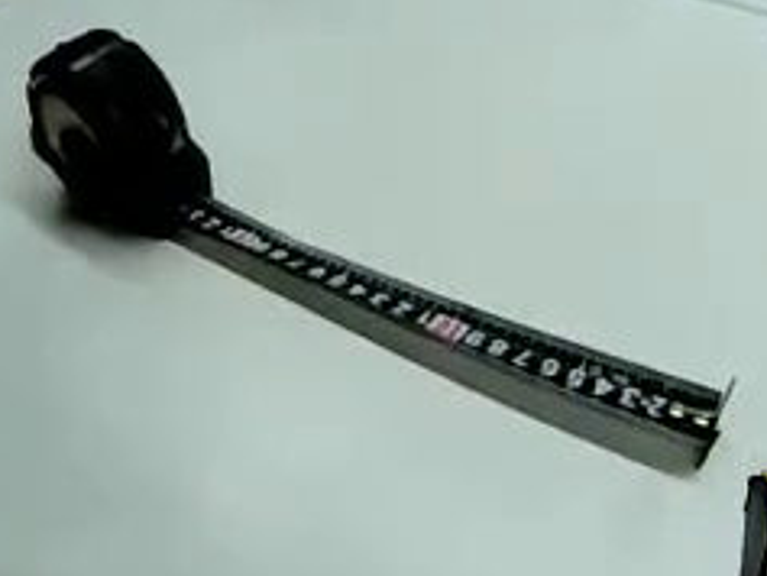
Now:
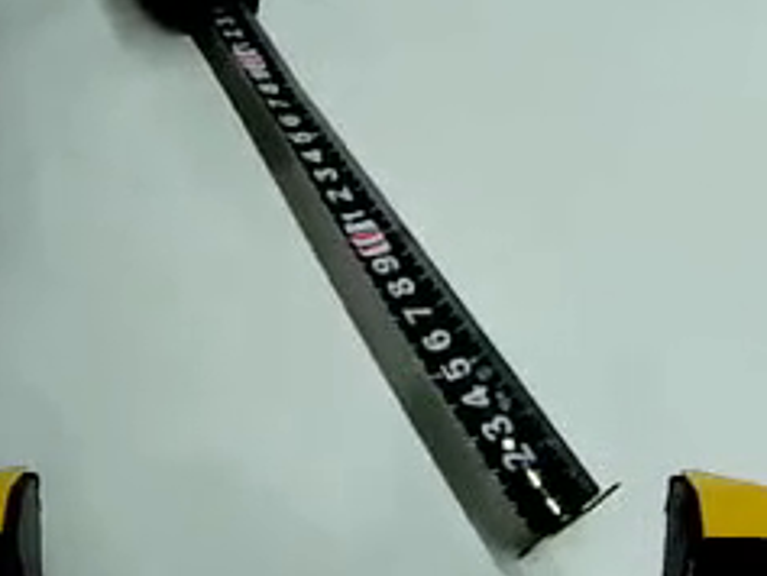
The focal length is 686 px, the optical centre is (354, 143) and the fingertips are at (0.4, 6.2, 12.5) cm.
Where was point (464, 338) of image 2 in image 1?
[565, 355]
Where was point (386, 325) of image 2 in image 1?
[503, 380]
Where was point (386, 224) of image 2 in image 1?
[452, 311]
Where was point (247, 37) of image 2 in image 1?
[225, 221]
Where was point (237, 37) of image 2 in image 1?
[217, 224]
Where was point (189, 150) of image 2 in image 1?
[231, 333]
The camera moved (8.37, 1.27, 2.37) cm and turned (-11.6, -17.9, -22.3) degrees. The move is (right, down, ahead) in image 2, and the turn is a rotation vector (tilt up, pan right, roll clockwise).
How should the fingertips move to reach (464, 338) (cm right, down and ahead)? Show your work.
Match in image 1: (565, 355)
Lens distortion: large, but it has little effect on this depth
With the camera's turn undone = (565, 355) rotated by (11.6, 17.9, 22.3) degrees = (723, 342)
Disparity in x = 723 - 464 = 259 px
Pixels from centre = 723 - 354 = 369 px
Depth = (focal length * move right - pixels from centre * move ahead) / disparity = (686 * 8.37 - 369 * 2.37) / 259 = (5741.82 - 874.53) / 259 = 4867.29 / 259 = 18.8 cm
Right of the camera ≈ 3.1 cm
Down from the camera ≈ 5.5 cm
From the fingertips = (right, down, depth) - fingertips = (3.1, 5.5, 18.8) - (0.4, 6.2, 12.5) = (2.7, -0.7, 6.3) cm
Is that point where the fingertips would close? no
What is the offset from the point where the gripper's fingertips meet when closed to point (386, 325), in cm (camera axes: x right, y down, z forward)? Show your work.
Match in image 1: (503, 380)
Lens distortion: large, but it has little effect on this depth
With the camera's turn undone = (503, 380) rotated by (11.6, 17.9, 22.3) degrees = (646, 333)
Disparity in x = 646 - 386 = 260 px
Pixels from centre = 646 - 354 = 292 px
Depth = (focal length * move right - pixels from centre * move ahead) / disparity = (686 * 8.37 - 292 * 2.37) / 260 = (5741.82 - 692.04) / 260 = 5049.78 / 260 = 19.4 cm
Right of the camera ≈ 0.9 cm
Down from the camera ≈ 5.3 cm
From the fingertips = (right, down, depth) - fingertips = (0.9, 5.3, 19.4) - (0.4, 6.2, 12.5) = (0.5, -0.9, 6.9) cm
Is that point where the fingertips would close? no
